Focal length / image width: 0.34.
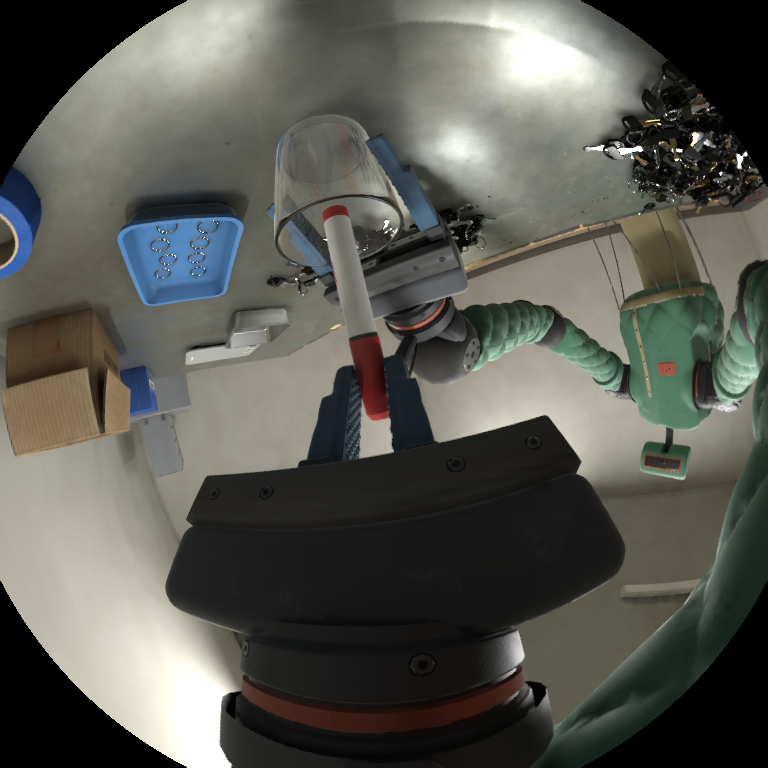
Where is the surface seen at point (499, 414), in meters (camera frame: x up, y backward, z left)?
(-0.352, -2.788, -1.334)

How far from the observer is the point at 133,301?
228 mm

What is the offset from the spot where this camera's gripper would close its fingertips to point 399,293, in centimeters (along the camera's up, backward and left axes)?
(6.6, -4.4, -1.9)

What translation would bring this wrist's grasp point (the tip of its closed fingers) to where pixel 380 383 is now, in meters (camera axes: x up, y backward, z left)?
(-0.005, 0.009, -0.005)

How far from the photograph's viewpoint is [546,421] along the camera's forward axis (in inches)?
2.39

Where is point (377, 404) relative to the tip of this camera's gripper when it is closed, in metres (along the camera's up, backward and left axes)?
(-0.017, 0.009, -0.003)

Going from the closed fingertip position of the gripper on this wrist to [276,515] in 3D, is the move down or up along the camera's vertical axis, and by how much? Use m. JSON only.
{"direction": "down", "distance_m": 0.038}

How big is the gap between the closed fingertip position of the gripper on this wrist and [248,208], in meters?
0.20

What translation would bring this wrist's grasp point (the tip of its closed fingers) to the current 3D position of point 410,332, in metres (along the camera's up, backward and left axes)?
(0.040, -0.074, -0.030)

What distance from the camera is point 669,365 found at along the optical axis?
0.43 metres

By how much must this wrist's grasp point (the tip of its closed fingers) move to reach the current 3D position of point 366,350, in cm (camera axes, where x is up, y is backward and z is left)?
(1.3, 1.1, 0.3)

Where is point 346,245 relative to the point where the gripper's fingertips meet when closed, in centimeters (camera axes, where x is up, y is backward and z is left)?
(7.6, 1.6, 1.5)

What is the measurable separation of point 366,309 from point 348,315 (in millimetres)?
11

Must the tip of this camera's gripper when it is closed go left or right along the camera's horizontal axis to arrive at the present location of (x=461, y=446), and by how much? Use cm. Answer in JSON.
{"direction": "right", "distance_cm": 2.6}

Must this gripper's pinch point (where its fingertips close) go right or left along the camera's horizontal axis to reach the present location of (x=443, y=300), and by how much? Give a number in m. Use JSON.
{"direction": "right", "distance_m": 0.059}

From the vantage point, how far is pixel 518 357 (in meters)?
2.52

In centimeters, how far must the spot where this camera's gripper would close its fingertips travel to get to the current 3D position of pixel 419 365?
12.4

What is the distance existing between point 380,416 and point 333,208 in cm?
13.1

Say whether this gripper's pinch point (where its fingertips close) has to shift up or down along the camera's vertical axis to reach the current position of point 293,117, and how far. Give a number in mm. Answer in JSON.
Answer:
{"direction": "up", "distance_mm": 170}
